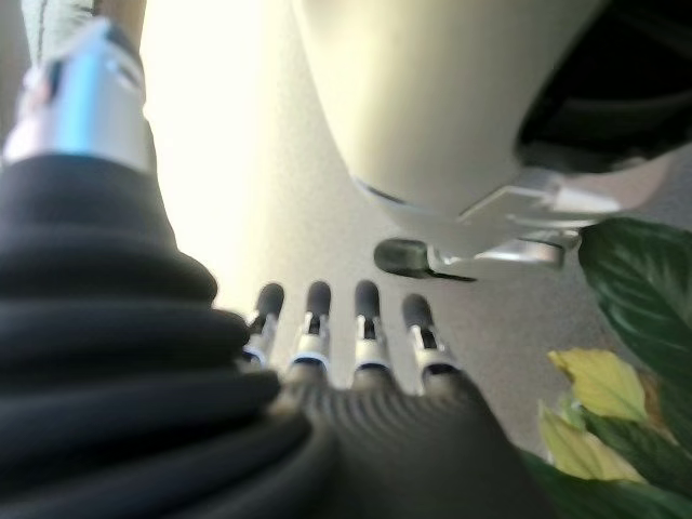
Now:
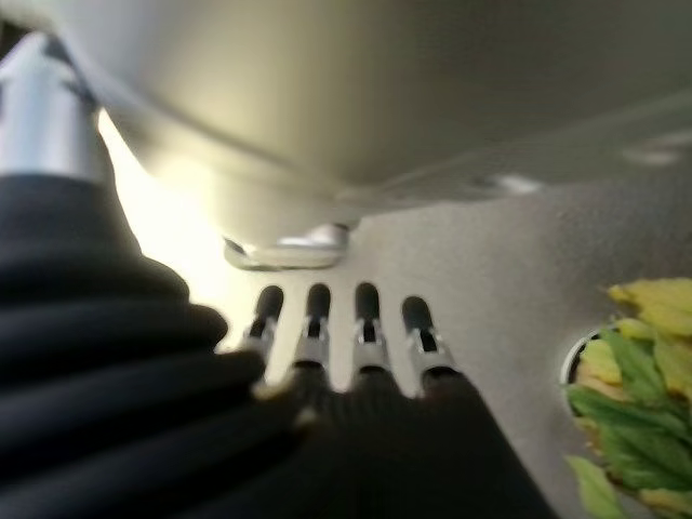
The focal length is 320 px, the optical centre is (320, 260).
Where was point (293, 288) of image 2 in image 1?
[292, 325]
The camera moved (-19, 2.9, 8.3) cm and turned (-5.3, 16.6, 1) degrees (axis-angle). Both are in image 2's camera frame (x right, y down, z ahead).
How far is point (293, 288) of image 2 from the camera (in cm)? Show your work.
Match in image 1: (292, 325)
Lens distortion: small
Without the rotation = (292, 325) rotated by (5.3, -16.6, -1) degrees = (195, 299)
Disparity in x = 195 - 293 = -98 px
Pixels from centre = 195 - 320 = -125 px
Depth = (focal length · move right - pixels from centre · move ahead) / disparity = (320 · (-19) - (-125) · 8.3) / (-98) = (-6080 - (-1037.5)) / (-98) = -5042.5 / (-98) = 51.5 cm
